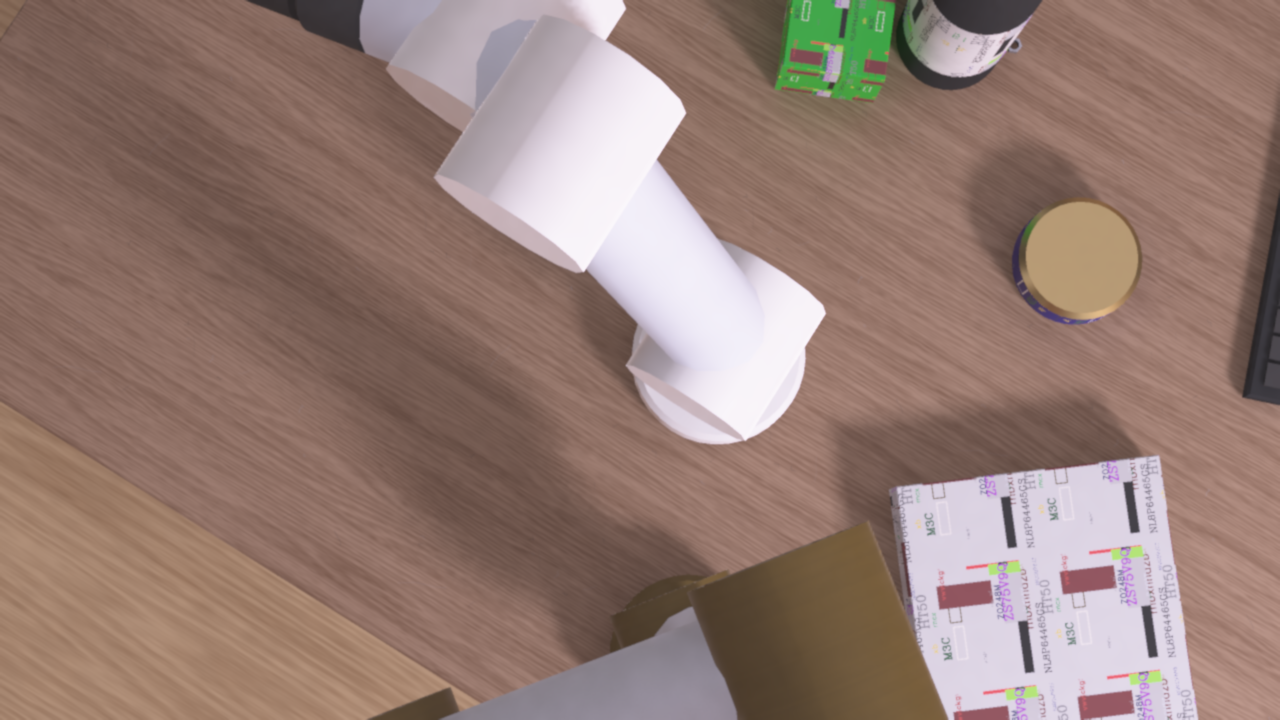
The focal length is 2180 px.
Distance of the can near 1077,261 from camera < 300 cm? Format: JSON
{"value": true}
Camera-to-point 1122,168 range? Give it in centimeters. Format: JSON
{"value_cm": 153}
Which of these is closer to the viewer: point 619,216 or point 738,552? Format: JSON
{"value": "point 619,216"}
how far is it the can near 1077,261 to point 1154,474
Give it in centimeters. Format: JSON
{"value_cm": 15}
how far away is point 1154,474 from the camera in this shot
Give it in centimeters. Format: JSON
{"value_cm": 147}
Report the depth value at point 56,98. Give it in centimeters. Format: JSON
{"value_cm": 153}
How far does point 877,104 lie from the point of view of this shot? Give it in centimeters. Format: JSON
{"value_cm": 153}
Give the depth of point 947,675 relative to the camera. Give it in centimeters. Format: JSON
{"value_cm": 145}
